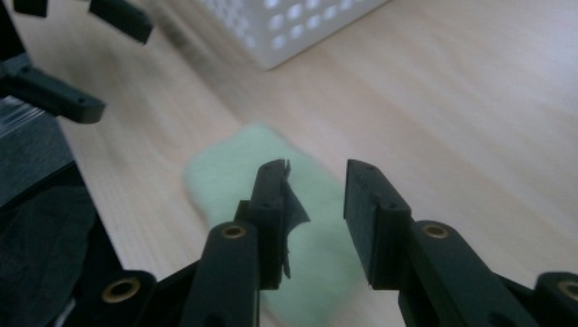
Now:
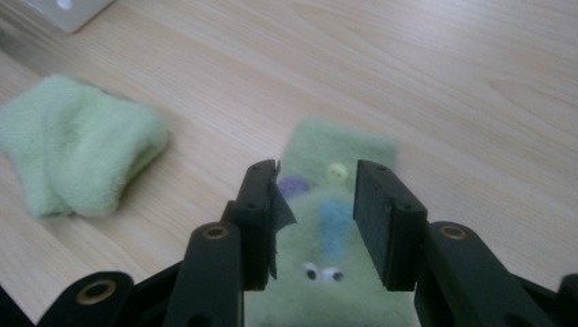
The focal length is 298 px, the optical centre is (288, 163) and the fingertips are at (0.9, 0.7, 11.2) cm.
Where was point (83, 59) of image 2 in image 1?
[275, 101]
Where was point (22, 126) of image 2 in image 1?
[223, 180]
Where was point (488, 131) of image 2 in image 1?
out of view
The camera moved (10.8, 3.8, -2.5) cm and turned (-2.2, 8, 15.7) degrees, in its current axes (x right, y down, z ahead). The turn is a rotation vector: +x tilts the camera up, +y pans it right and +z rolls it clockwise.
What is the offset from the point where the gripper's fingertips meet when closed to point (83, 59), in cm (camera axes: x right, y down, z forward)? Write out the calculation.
Match in image 1: (275, 101)
Lens distortion: small
Corrected for the turn = (275, 101) rotated by (2.2, -8, -15.7) degrees = (214, 100)
Shift in x = 214 - 83 = 131 px
Pixels from centre = 214 - 288 = -74 px
Depth = (focal length * move right - pixels from centre * move ahead) / shift = (298 * 10.8 - (-74) * (-2.5)) / 131 = (3218.4 - 185) / 131 = 3033.4 / 131 = 23.2 cm
Right of the camera ~ -16.1 cm
Down from the camera ~ -8.2 cm
From the fingertips = (right, down, depth) - fingertips = (-16.1, -8.2, 23.2) - (0.9, 0.7, 11.2) = (-17.0, -8.9, 12.0) cm
Would the fingertips close on that exact spot? no
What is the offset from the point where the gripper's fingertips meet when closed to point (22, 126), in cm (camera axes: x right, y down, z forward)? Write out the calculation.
Match in image 1: (223, 180)
Lens distortion: small
Corrected for the turn = (223, 180) rotated by (2.2, -8, -15.7) degrees = (184, 193)
Shift in x = 184 - 22 = 162 px
Pixels from centre = 184 - 288 = -104 px
Depth = (focal length * move right - pixels from centre * move ahead) / shift = (298 * 10.8 - (-104) * (-2.5)) / 162 = (3218.4 - 260) / 162 = 2958.4 / 162 = 18.3 cm
Right of the camera ~ -16.5 cm
Down from the camera ~ -2.3 cm
From the fingertips = (right, down, depth) - fingertips = (-16.5, -2.3, 18.3) - (0.9, 0.7, 11.2) = (-17.4, -3.0, 7.1) cm
Would the fingertips close on that exact spot? no
